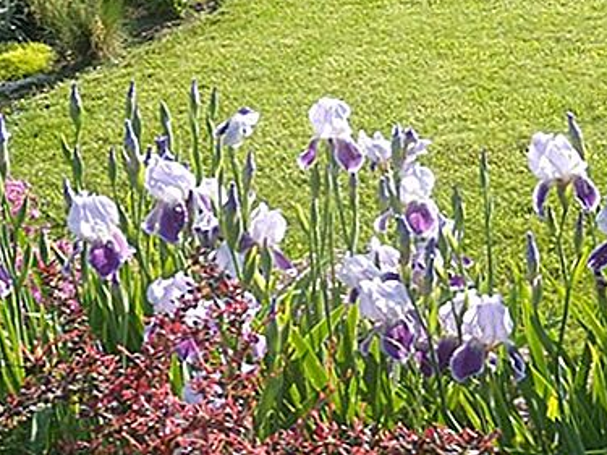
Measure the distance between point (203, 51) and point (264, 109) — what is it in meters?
1.21

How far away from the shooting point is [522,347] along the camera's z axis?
2.78 m

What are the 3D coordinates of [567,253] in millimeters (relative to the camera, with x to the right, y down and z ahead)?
(1028, 101, 4741)

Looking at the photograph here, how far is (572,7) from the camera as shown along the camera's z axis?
313 inches

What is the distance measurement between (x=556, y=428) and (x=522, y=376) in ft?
0.55

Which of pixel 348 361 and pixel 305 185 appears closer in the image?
pixel 348 361

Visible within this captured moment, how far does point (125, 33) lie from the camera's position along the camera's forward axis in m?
8.13

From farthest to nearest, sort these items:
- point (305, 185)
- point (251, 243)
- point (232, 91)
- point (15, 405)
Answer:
point (232, 91) → point (305, 185) → point (251, 243) → point (15, 405)

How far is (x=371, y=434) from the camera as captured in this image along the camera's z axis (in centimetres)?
224

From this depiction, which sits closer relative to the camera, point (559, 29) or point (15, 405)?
point (15, 405)

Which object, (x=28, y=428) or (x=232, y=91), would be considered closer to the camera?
(x=28, y=428)

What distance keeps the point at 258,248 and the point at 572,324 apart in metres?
1.65

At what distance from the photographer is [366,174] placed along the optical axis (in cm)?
563

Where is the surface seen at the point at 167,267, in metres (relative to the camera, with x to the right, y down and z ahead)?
(-0.32, 0.10, 2.95)

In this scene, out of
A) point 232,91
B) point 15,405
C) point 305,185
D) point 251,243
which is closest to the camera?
point 15,405

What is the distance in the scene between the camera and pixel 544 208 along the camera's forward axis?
254 centimetres

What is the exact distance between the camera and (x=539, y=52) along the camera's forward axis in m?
7.19

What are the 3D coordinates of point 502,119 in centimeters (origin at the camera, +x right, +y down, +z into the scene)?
(102, -56, 623)

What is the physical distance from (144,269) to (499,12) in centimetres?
569

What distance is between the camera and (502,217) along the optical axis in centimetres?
509

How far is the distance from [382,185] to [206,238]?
46cm

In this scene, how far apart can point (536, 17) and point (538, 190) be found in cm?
558

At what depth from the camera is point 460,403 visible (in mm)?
2625
